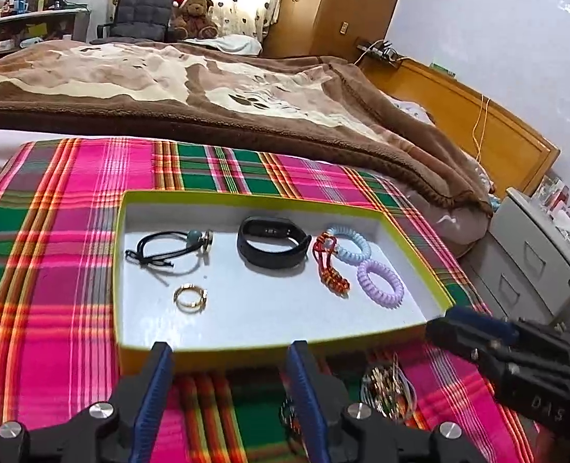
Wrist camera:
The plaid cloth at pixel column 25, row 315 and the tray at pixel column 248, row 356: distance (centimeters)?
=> ~15 cm
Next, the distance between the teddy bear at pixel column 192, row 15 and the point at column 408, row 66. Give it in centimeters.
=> ~158 cm
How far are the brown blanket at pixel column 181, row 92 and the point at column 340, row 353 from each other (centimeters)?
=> ~80 cm
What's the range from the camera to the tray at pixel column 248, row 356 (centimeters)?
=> ~17 cm
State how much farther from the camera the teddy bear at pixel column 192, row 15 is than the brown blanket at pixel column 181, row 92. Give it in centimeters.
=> ~119 cm
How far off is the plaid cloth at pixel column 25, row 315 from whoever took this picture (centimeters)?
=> ~15 cm
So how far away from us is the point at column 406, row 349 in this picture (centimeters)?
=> ~25 cm
